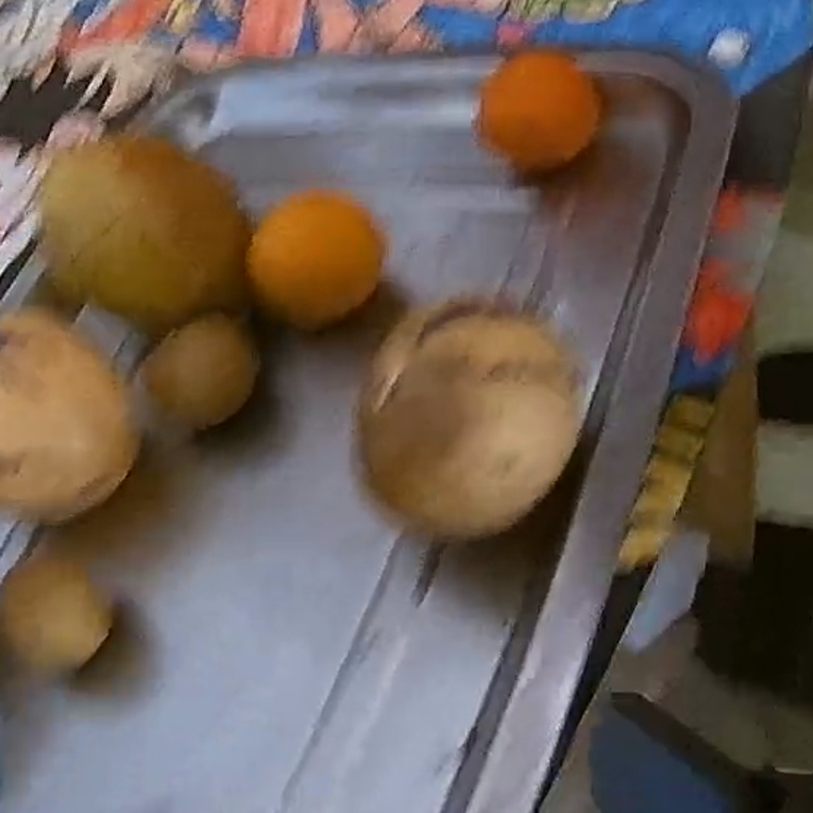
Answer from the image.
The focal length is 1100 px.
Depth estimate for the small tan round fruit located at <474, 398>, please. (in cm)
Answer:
20.5
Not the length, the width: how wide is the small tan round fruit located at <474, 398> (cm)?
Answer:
4.3
